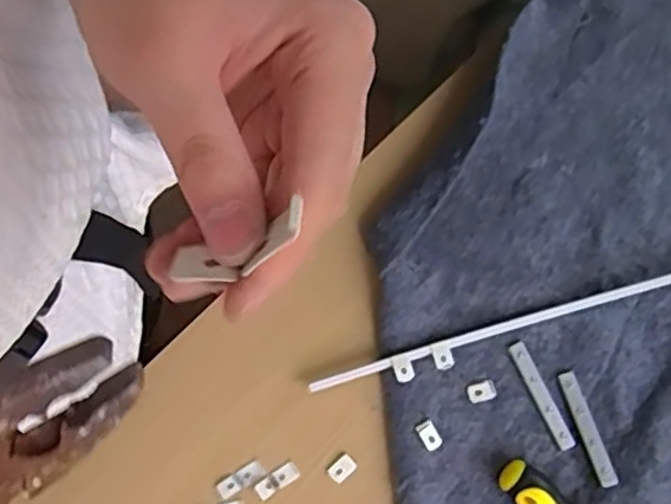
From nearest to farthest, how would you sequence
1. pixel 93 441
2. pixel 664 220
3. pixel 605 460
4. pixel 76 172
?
1. pixel 93 441
2. pixel 76 172
3. pixel 605 460
4. pixel 664 220

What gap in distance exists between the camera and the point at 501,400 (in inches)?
23.40

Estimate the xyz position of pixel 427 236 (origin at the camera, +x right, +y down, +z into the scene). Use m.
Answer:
(0.081, -0.014, 0.630)

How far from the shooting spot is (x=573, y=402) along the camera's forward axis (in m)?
0.59

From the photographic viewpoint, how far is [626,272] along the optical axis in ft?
2.06

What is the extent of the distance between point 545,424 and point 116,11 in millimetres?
505

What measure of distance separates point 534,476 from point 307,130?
46.0 centimetres

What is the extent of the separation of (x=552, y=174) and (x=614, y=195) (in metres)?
0.06

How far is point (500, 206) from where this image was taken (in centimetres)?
63.4

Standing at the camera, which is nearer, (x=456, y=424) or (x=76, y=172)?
(x=76, y=172)

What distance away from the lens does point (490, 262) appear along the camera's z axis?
619mm

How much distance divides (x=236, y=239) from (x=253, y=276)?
11 millimetres

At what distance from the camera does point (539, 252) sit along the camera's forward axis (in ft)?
2.06

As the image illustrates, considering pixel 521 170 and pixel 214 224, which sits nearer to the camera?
pixel 214 224

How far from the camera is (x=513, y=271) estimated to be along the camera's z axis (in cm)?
61.3

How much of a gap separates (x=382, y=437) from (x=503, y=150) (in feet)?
0.91

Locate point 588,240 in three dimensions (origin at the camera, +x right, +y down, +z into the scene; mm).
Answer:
(223, -10, 633)

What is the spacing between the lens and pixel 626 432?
1.931ft

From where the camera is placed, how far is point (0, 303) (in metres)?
0.29

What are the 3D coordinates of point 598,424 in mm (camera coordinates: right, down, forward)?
(217, 142, 595)

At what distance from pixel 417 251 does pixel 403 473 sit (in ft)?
0.61

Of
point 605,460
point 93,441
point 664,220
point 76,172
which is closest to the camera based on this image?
point 93,441
